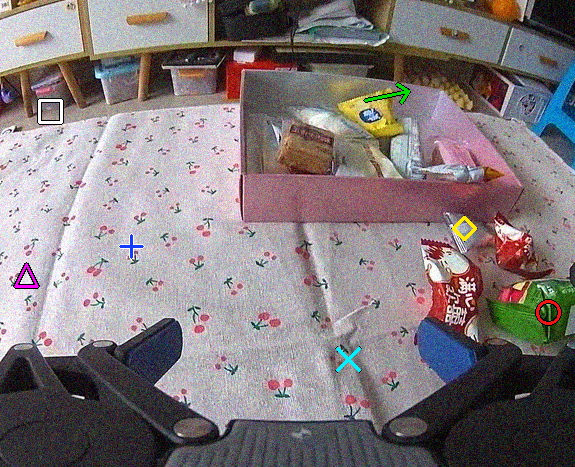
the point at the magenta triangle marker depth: 22.3 cm
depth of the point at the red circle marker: 18.3 cm
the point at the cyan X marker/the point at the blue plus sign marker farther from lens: the point at the blue plus sign marker
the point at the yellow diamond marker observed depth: 26.9 cm
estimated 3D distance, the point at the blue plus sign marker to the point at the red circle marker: 28.9 cm
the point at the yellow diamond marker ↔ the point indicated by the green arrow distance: 21.5 cm
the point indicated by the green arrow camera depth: 40.3 cm
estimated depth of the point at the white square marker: 101.2 cm
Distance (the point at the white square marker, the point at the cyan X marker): 126.8 cm
